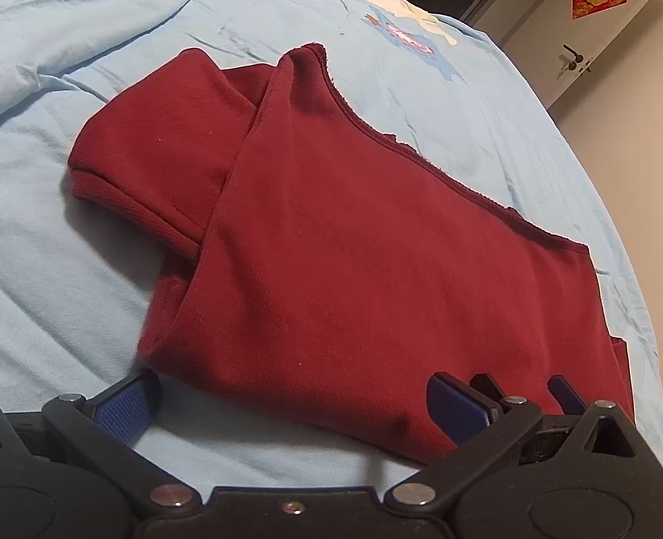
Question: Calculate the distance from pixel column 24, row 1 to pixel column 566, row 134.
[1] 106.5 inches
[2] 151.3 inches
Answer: 1

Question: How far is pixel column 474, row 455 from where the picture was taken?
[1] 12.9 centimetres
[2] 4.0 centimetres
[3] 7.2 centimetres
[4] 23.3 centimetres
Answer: 3

